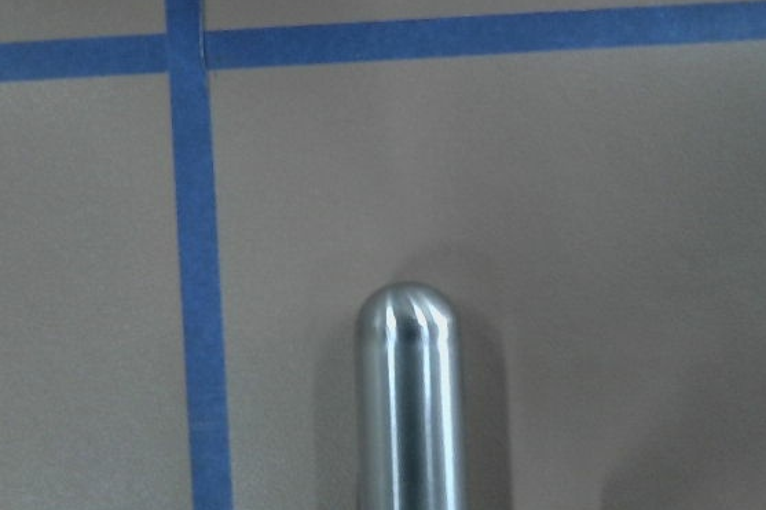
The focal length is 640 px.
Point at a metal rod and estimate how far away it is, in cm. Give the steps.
Position in the image: (413, 502)
Edges: (360, 421), (460, 420)
Span in the image = sqrt((460 - 360)^2 + (421 - 420)^2) = 100 px
Physical span ≈ 2.4 cm
Depth = focal length * physical span / span in the image = 640 * 2.4 / 100 = 15.4 cm
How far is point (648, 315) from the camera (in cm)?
15.8
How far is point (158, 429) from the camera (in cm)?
15.8
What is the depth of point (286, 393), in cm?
15.8
